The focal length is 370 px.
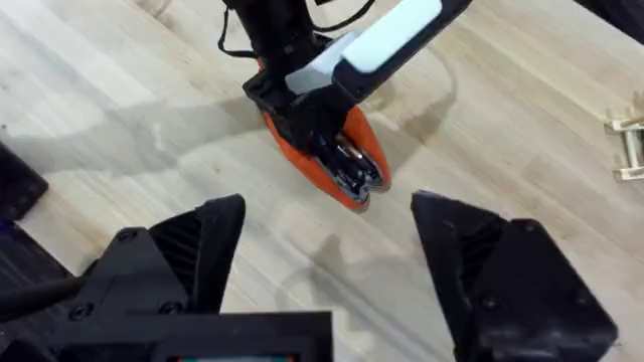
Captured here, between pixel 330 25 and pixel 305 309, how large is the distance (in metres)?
0.414

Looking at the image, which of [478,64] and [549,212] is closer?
[549,212]

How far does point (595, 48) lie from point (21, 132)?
85.9 cm

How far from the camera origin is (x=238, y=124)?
541 millimetres

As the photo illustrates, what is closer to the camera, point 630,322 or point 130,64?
point 630,322

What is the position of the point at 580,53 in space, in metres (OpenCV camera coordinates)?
(0.369, -0.178, 0.535)

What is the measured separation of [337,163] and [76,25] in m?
0.477

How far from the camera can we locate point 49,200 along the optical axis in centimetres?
53.6

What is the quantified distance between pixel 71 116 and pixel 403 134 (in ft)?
1.622

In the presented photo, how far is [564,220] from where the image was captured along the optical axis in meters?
0.503

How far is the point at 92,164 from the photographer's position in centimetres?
54.1

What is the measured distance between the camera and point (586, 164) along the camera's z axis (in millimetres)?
512

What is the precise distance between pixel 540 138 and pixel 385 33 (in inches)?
15.26

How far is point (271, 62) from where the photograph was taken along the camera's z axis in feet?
1.144

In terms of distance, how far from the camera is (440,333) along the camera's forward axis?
0.489 meters

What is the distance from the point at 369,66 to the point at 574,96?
0.441m

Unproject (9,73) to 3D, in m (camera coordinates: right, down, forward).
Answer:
(-0.489, -0.157, 0.567)

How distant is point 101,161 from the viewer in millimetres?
542

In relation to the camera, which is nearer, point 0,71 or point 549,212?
point 549,212

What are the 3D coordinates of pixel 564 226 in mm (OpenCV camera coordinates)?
(324, 70, 502)

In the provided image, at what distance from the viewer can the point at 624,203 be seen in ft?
1.650
